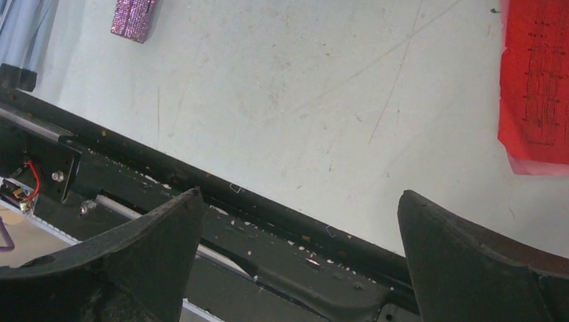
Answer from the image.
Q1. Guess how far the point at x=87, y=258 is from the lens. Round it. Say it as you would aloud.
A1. Three inches.

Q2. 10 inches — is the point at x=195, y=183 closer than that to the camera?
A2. No.

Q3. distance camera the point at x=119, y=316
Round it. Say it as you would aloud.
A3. Three inches.

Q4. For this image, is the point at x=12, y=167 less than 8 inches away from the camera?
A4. No.

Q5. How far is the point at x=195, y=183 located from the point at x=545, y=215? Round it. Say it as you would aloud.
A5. Fifteen inches.

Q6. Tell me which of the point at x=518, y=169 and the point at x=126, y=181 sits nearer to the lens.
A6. The point at x=518, y=169.

